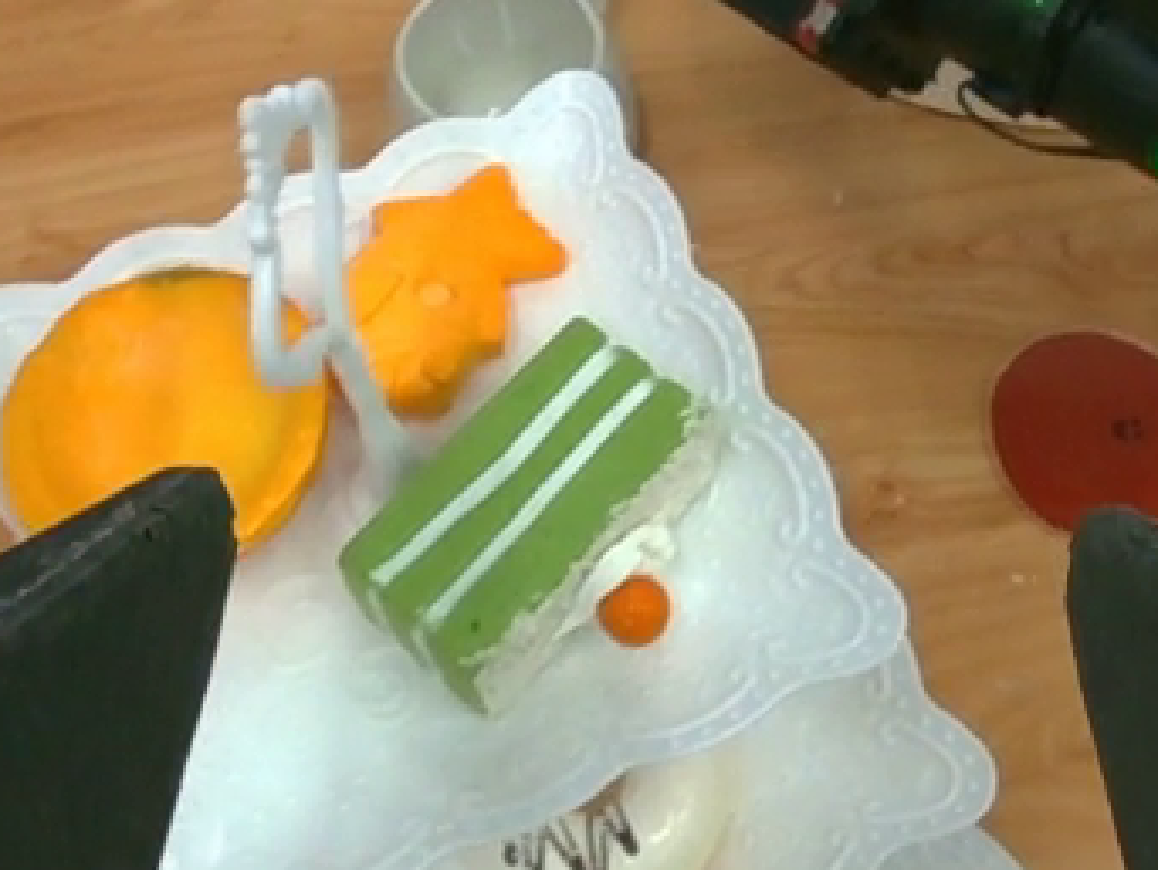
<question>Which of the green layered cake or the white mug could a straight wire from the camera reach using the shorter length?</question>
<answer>The green layered cake.</answer>
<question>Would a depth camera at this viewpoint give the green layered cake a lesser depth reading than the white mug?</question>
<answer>Yes.</answer>
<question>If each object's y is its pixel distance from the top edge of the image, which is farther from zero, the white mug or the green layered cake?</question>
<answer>The green layered cake.</answer>
